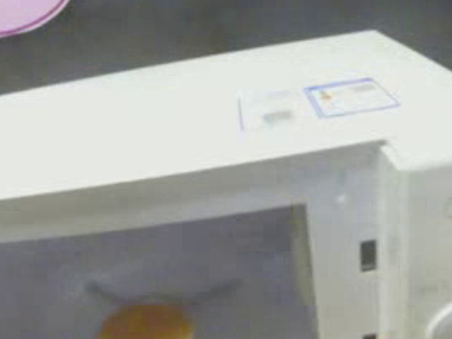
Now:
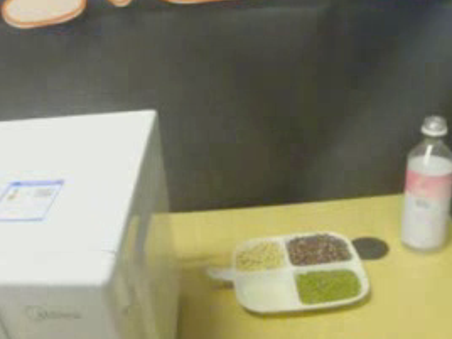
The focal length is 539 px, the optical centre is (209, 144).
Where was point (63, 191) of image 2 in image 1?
[382, 84]
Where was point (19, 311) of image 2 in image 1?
[440, 204]
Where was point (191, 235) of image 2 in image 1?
hidden
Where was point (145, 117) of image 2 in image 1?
[372, 35]
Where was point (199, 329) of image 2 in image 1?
hidden
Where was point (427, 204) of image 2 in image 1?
out of view
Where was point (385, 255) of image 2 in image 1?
out of view
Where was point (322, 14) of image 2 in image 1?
out of view
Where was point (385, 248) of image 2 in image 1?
out of view
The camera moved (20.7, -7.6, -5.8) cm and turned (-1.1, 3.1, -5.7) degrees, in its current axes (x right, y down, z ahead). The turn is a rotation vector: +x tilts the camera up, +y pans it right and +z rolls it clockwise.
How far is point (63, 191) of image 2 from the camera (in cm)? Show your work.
Match in image 1: (382, 84)
Lens distortion: too large to triangulate
Depth ≈ 38.9 cm
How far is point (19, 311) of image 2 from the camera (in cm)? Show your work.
Match in image 1: (440, 204)
Lens distortion: too large to triangulate
Depth ≈ 30.0 cm
